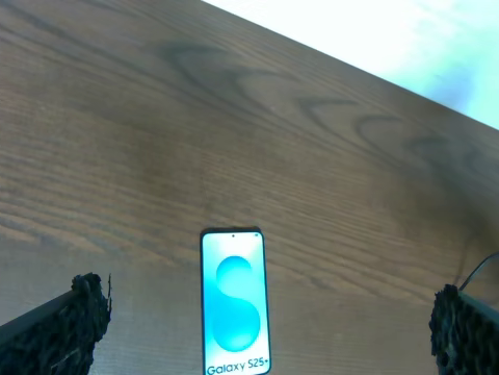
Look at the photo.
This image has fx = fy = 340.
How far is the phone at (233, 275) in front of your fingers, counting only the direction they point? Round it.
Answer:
0.23 m
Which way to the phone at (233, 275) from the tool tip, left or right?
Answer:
left
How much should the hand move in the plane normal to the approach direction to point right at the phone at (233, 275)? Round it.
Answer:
left: 0.04 m / down: 0.18 m
